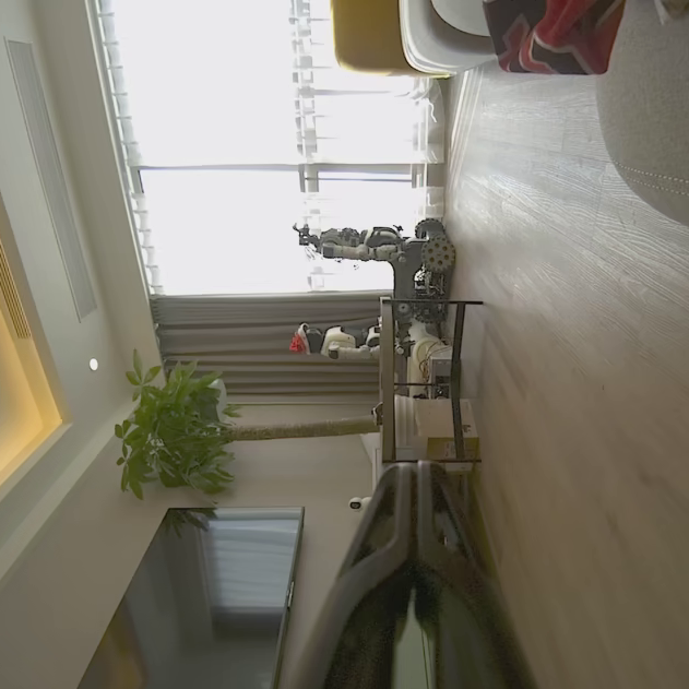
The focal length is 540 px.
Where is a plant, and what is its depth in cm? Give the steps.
Location: (178, 431)
Opposite edges: (171, 489), (178, 362)
Size in pixels = sqrt((178 - 171)**2 + (489 - 362)**2) = 127 px
Physical size ~ 91.4 cm
Distance = focal length * physical size / size in pixels = 540 * 91.4 / 127 = 388.6 cm
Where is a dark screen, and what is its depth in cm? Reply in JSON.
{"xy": [193, 621], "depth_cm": 255.1}
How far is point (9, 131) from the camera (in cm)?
319.5
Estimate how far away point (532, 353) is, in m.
1.741
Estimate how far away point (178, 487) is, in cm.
369.9
